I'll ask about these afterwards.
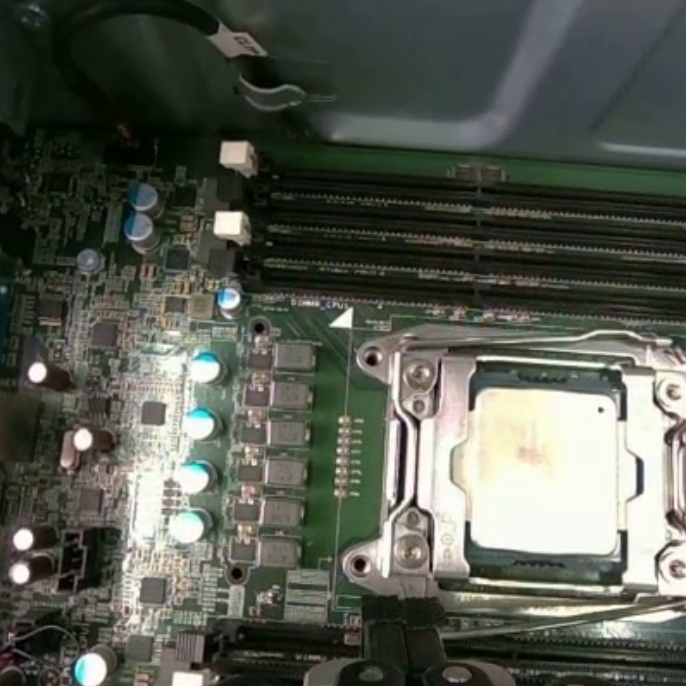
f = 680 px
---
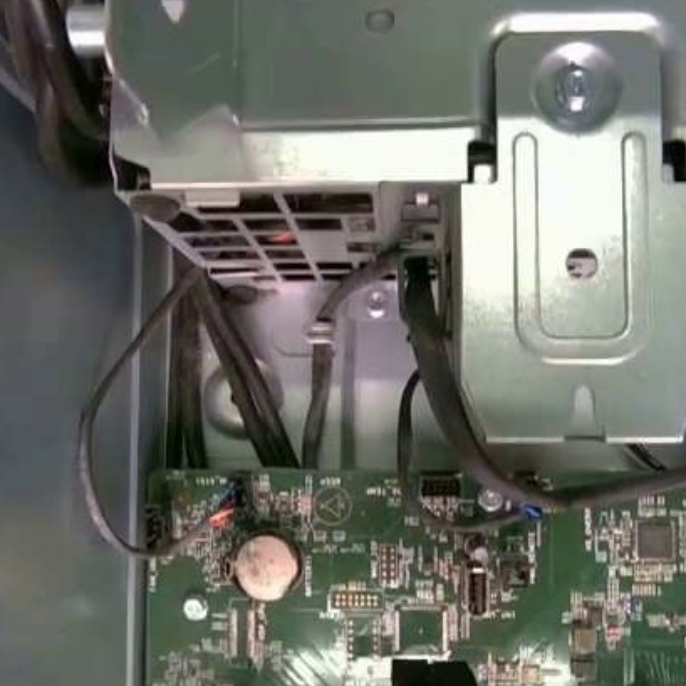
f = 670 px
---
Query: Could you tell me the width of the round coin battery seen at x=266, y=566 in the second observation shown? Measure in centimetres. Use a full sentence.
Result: Side to side, the width of the round coin battery seen at x=266, y=566 in the second observation shown is about 2.0cm.
